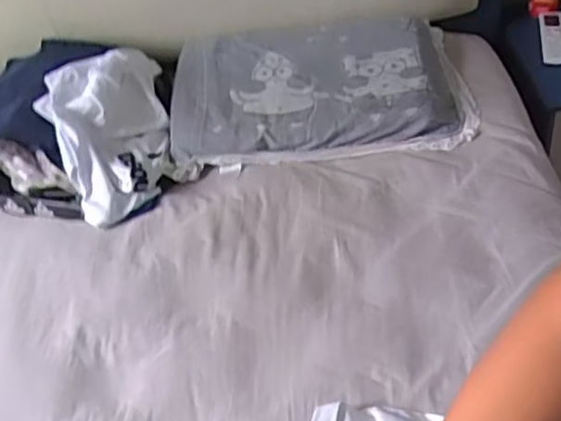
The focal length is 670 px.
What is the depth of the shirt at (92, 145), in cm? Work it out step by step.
Endpoints: (68, 63), (135, 210)
Real span ~ 29.4 cm
Apparent span = sqrt((135 - 68)**2 + (210 - 63)**2) = 162 px
Distance = focal length * real span / apparent span = 670 * 29.4 / 162 = 121.6 cm
